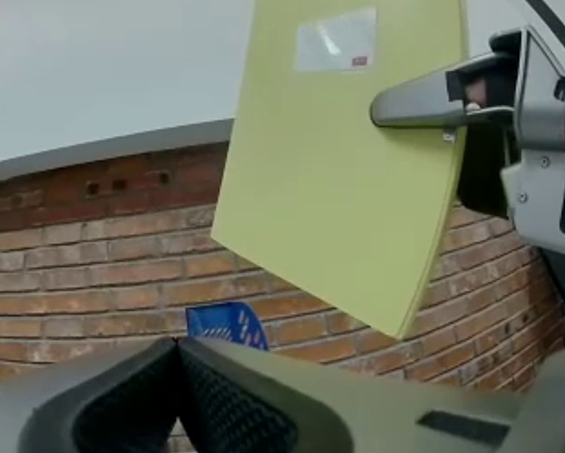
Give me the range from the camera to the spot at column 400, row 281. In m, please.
0.205
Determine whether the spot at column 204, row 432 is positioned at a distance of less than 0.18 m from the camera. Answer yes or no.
Yes
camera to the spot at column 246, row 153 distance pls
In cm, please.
30.1
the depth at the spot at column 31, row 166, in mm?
462
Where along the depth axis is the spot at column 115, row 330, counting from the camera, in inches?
20.2
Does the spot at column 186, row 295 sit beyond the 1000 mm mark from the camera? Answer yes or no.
No
